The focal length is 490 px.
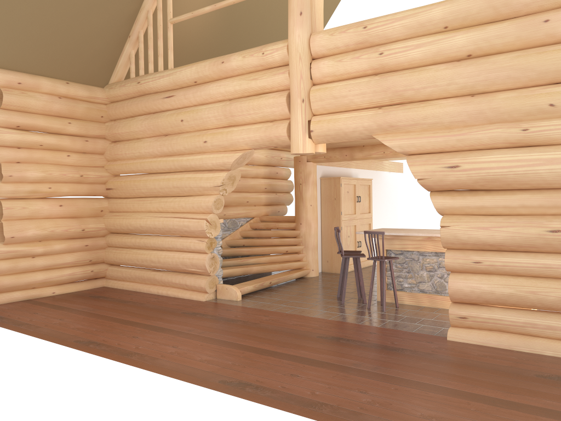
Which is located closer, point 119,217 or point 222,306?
point 222,306

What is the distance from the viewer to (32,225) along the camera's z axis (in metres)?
9.47

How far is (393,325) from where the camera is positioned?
7.10 meters

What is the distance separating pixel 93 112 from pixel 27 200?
2.34 meters

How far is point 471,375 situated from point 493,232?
187 centimetres

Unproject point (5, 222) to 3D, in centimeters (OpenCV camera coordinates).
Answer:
(-517, 23, 913)

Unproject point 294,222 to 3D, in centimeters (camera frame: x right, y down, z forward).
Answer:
(34, 30, 1180)

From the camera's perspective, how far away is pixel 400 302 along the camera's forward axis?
28.2ft

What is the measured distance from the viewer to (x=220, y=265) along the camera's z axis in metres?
9.42

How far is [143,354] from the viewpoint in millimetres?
5959

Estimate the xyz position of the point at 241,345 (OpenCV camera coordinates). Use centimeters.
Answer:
(-50, 174, 625)

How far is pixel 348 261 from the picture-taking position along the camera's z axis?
28.4 feet

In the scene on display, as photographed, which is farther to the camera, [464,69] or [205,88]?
[205,88]

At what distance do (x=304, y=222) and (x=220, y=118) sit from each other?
12.7 feet

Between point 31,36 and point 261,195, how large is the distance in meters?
6.01

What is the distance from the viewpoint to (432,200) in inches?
260

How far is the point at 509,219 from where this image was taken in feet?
19.7

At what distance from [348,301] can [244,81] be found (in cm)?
434

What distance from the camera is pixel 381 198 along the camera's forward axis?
50.6 ft

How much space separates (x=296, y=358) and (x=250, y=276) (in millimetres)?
6234

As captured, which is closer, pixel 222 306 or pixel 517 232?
pixel 517 232

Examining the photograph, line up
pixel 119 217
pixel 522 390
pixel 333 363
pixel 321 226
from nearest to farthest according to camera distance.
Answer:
pixel 522 390 → pixel 333 363 → pixel 119 217 → pixel 321 226

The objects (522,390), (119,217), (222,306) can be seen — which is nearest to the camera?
(522,390)
